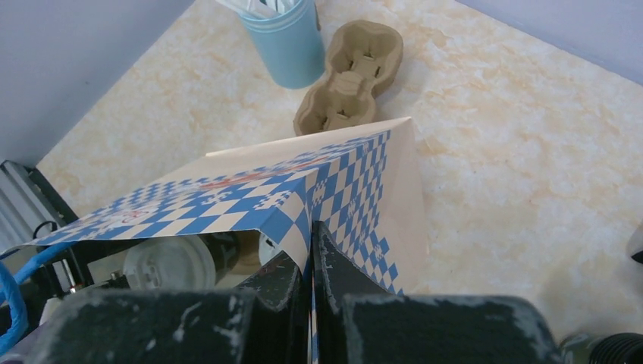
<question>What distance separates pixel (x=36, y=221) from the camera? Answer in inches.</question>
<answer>23 in</answer>
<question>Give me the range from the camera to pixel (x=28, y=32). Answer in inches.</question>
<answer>21 in</answer>
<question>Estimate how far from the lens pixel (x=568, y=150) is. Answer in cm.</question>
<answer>45 cm</answer>
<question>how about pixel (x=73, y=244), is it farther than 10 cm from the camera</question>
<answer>Yes</answer>
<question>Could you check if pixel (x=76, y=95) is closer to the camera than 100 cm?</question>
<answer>Yes</answer>
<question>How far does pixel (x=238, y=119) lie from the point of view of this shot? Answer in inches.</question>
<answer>22 in</answer>
